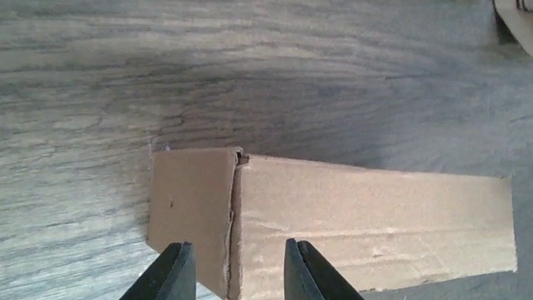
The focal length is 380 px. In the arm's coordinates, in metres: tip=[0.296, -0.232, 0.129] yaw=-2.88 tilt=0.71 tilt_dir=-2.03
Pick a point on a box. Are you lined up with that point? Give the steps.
Box: pixel (391, 229)
Spot straight below the gripper: (128, 207)
Gap right in the image ≈ 0.091 m
Gap up in the image ≈ -0.005 m
Image right, in the arm's axes = (cos(yaw), sin(yaw)) = (cos(-2.88), sin(-2.88)) = (-0.966, -0.259)
Image up, in the arm's axes = (-sin(yaw), cos(yaw)) = (0.259, -0.966)
Move = gap right × image right + gap up × image up = 0.091 × (-0.966, -0.259) + (-0.005) × (0.259, -0.966) = (-0.089, -0.019) m
New position = tip + move = (0.296, -0.232) + (-0.089, -0.019) = (0.207, -0.251) m
Length of the move = √((-0.089)² + (-0.019)²) = 0.091 m
Lined up (within 0.02 m)? 0.091 ≥ 0.02, so no
